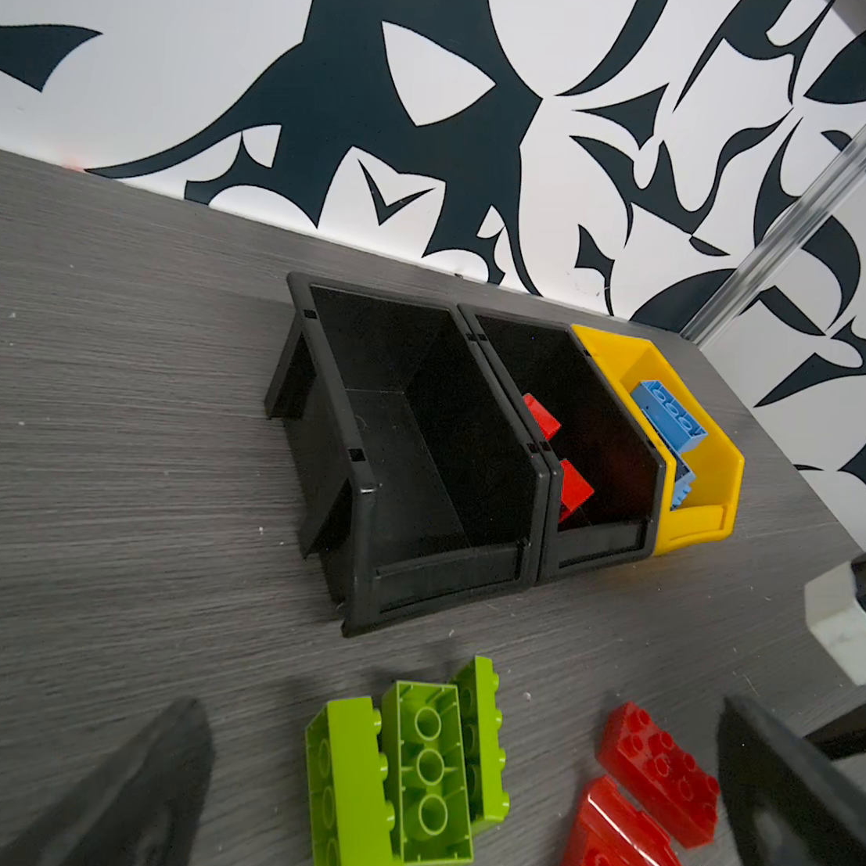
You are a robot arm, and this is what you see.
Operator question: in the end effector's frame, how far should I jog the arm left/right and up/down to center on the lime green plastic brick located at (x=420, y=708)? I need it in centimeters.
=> Left 1.5 cm, down 12.2 cm
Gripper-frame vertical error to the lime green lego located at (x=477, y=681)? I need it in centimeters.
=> Down 12.3 cm
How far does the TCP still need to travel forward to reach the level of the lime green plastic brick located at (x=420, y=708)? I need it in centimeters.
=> ~9.7 cm
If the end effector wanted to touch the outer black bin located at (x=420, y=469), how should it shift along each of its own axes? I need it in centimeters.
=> Left 2.2 cm, down 9.6 cm, forward 25.2 cm
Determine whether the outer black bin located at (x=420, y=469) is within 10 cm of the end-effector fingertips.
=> No
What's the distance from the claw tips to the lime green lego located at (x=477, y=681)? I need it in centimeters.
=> ~16.5 cm
